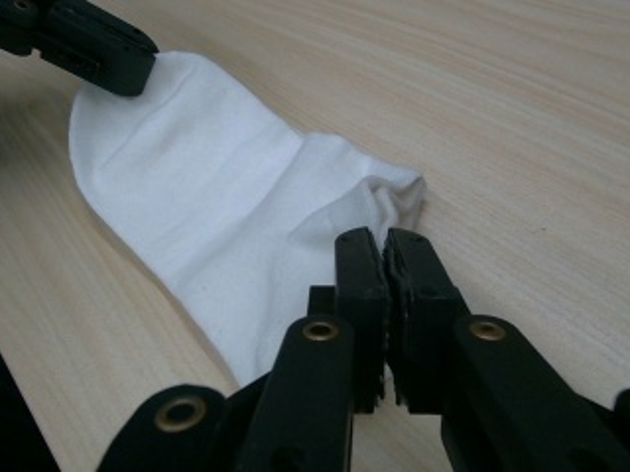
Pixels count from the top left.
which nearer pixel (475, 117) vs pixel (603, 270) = pixel (603, 270)
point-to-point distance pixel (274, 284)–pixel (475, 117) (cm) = 10.8
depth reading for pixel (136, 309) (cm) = 16.4
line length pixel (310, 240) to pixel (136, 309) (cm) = 7.6
